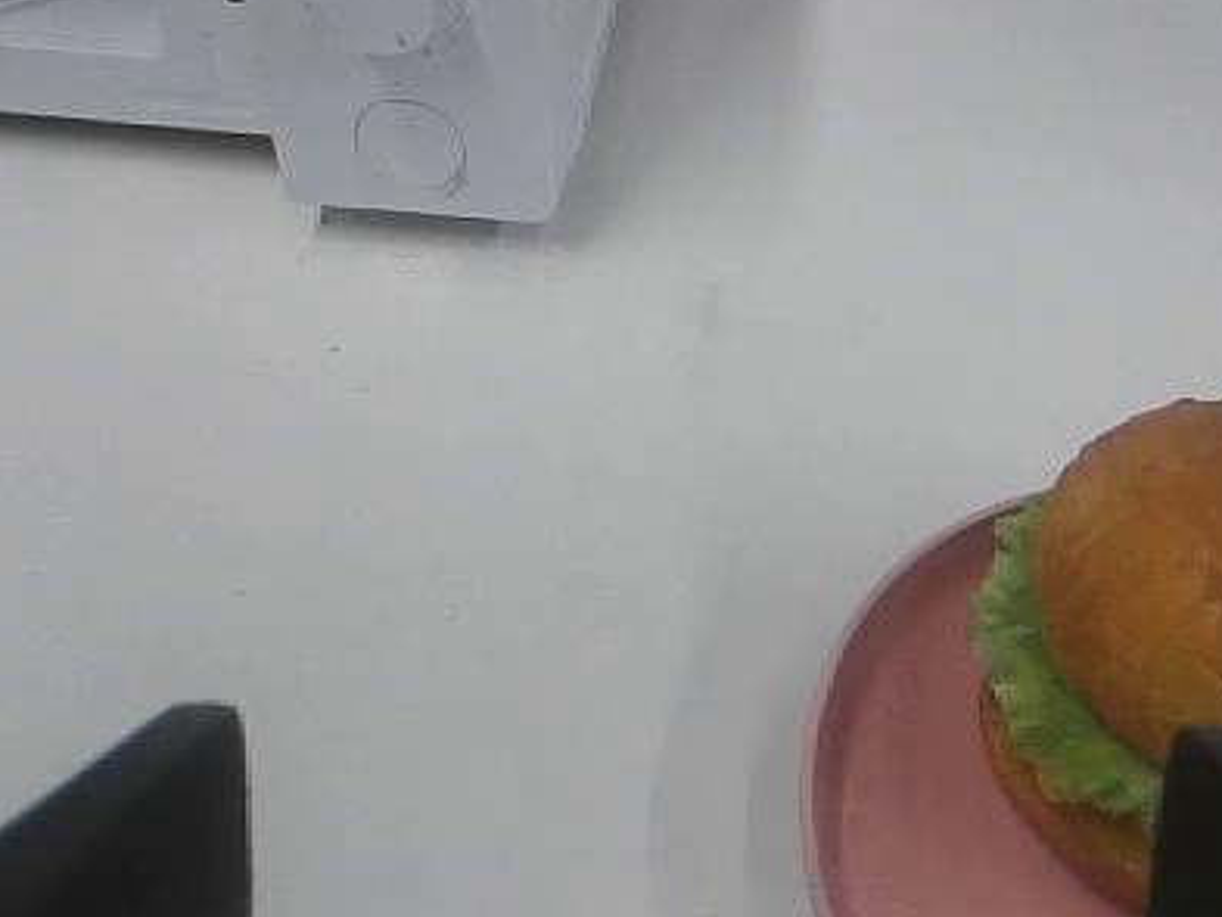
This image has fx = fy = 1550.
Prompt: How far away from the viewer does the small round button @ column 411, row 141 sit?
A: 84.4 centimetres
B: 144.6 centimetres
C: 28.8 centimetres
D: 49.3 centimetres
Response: D

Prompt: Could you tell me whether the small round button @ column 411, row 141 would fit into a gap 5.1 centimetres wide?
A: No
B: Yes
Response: B

